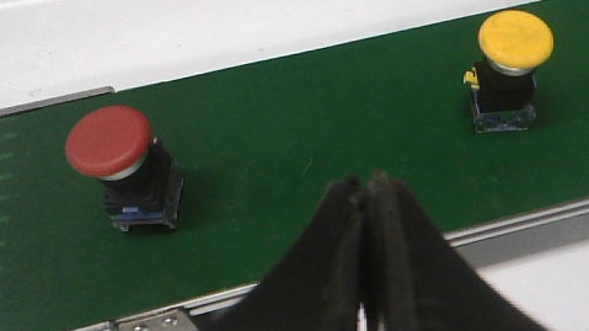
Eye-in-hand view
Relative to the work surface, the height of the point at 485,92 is 3.8 inches.
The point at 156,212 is 3.6 inches above the work surface.
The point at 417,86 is 2.7 inches above the work surface.
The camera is 15.0 inches above the work surface.
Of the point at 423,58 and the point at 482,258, the point at 482,258 is lower.
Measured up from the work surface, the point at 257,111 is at 2.7 inches.
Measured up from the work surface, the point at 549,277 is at 0.0 inches.
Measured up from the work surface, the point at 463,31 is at 2.8 inches.
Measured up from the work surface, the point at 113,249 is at 2.7 inches.
